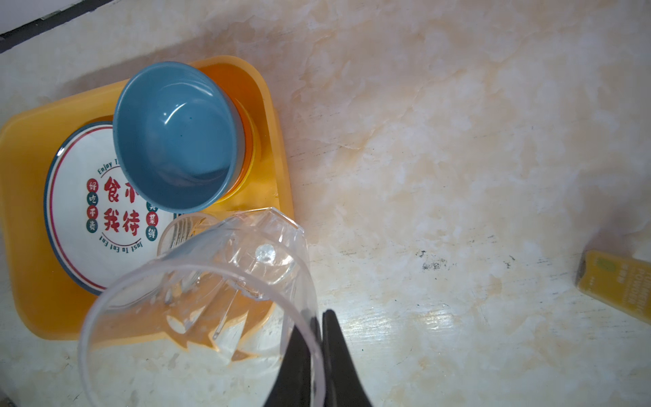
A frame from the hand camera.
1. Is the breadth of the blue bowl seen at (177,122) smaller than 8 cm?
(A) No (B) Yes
A
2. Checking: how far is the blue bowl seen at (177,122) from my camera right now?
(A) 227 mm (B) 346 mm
A
